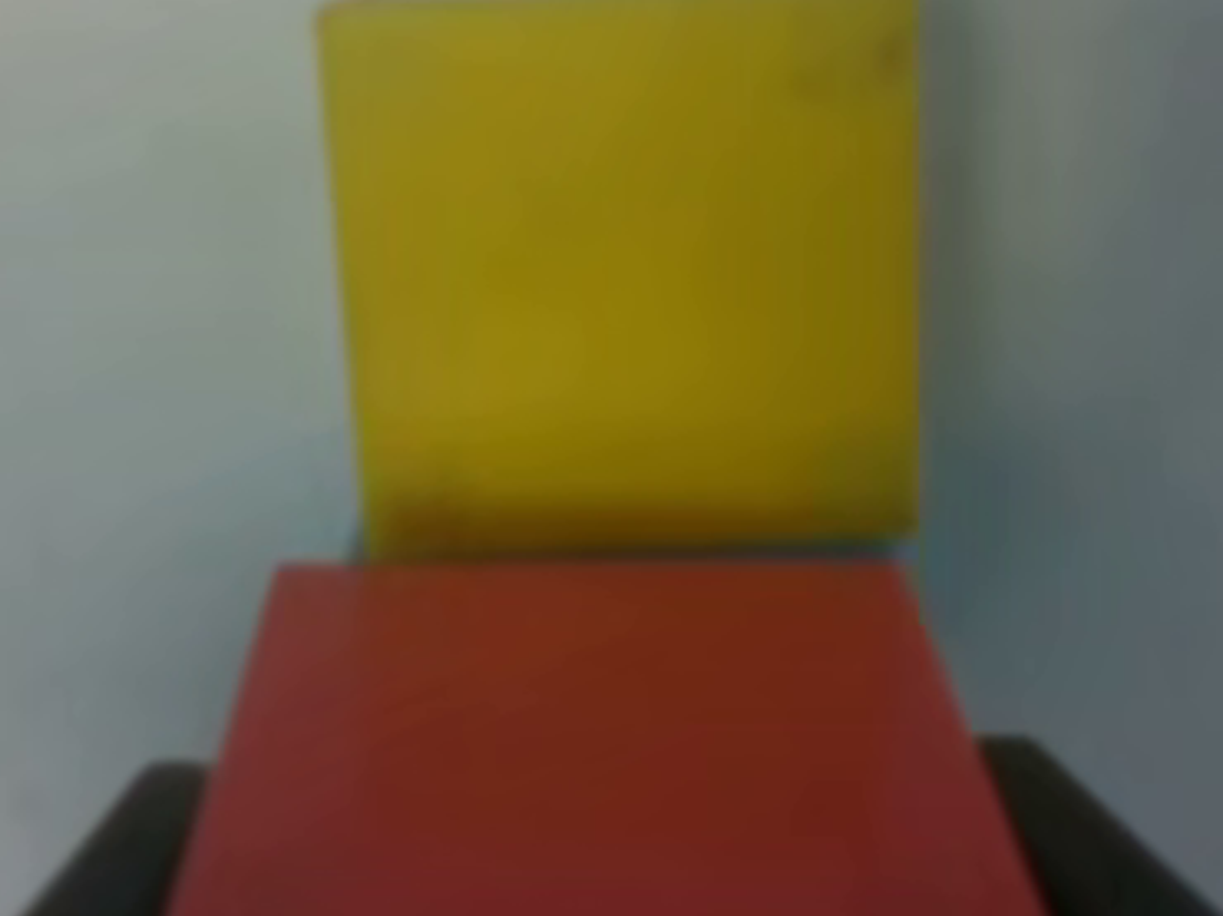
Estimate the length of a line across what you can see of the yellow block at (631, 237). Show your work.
Actual span ≈ 4.0 cm
Opposite edges: (343, 249), (914, 226)
Span in the image = sqrt((914 - 343)^2 + (249 - 226)^2) = 571 px
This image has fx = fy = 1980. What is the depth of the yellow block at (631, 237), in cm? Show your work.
Depth = focal length * actual span / span in the image = 1980 * 4.0 / 571 = 13.9 cm
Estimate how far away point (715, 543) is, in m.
0.147
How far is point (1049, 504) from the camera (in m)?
0.186
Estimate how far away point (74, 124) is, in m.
0.179
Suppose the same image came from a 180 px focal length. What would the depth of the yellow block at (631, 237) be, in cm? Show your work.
Depth = focal length * actual span / span in the image = 180 * 4.0 / 571 = 1.3 cm
